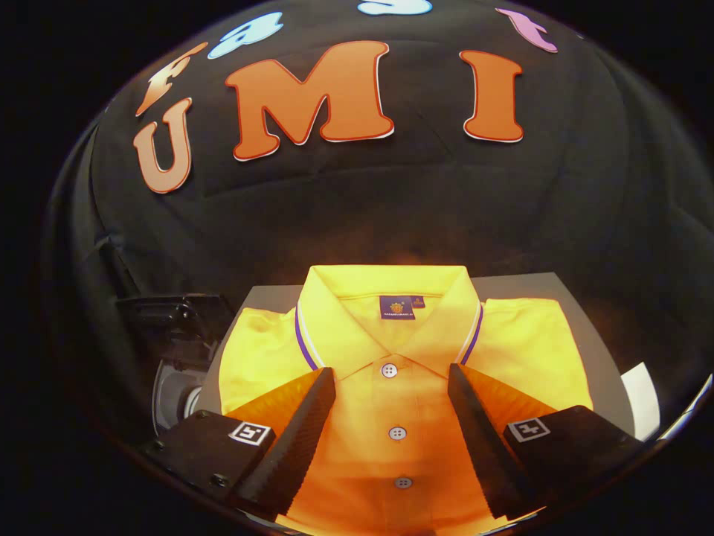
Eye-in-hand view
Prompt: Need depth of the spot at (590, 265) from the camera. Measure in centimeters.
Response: approx. 58.7 cm

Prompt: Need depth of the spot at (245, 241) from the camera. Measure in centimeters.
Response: approx. 63.5 cm

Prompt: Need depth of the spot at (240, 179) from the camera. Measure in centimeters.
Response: approx. 50.7 cm

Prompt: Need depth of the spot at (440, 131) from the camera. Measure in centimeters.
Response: approx. 40.9 cm

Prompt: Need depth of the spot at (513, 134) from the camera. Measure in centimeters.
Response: approx. 38.1 cm

